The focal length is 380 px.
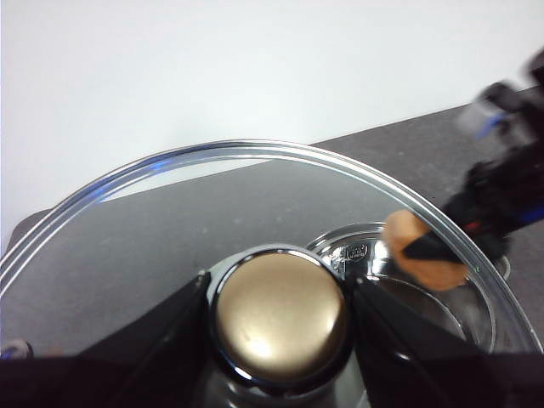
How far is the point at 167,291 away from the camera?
24.65 inches

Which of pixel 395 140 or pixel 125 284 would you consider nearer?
pixel 125 284

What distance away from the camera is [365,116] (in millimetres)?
904

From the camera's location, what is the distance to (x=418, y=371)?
0.248 feet

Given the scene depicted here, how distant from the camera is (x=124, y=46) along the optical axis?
68.2cm

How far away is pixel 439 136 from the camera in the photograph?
2.949 feet

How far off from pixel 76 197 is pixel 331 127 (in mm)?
760

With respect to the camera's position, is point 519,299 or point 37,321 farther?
point 37,321

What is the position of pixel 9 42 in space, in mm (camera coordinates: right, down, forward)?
(-441, -266, 632)

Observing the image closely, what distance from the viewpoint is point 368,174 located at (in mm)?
216

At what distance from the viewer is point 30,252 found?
18.3 cm

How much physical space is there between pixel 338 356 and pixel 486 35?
965mm

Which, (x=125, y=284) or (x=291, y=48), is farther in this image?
(x=291, y=48)

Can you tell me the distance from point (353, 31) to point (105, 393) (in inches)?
32.26

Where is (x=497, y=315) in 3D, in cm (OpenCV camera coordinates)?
(10.3, 5.2, 18.3)

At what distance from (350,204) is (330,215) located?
0.051 meters

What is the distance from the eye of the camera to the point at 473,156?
0.824 m
